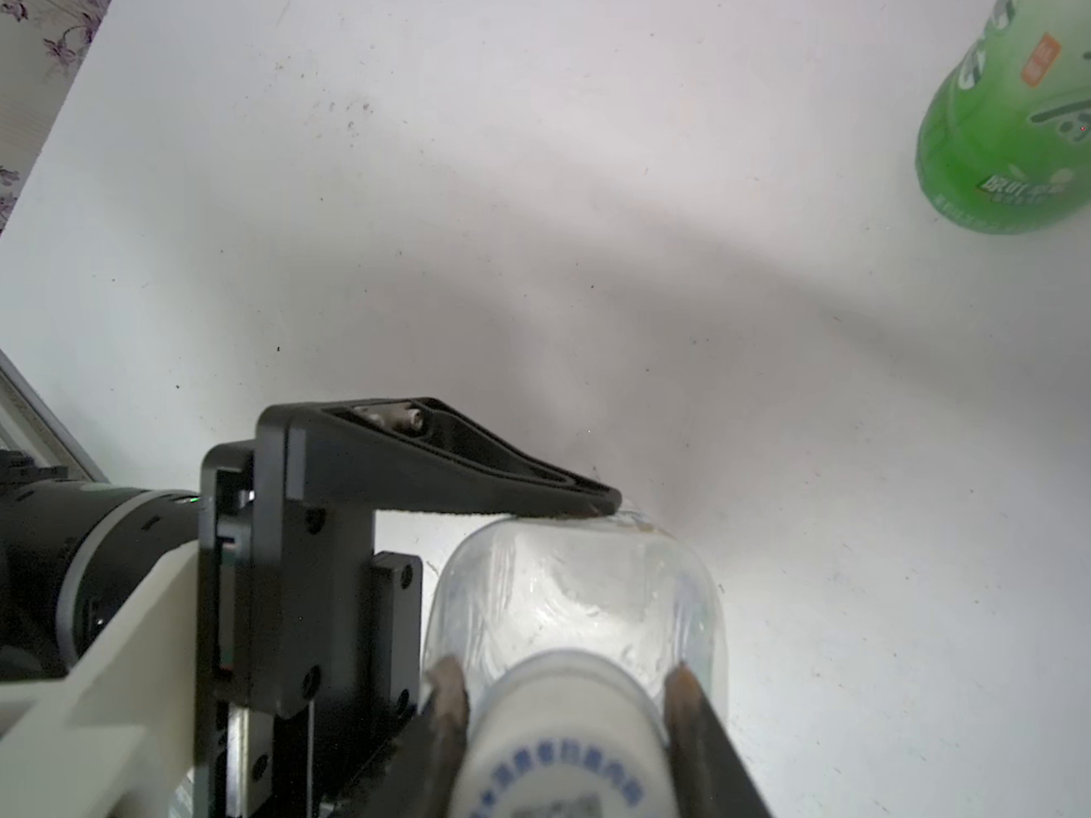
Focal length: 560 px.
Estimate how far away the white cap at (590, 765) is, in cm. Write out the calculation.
True size ≈ 2.6 cm
Edge pixels: (462, 765), (670, 765)
Size in pixels = 670 - 462 = 208 px
Depth = focal length * true size / size in pixels = 560 * 2.6 / 208 = 7.0 cm
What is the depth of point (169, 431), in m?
0.388
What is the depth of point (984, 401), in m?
0.233
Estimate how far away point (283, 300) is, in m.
0.365
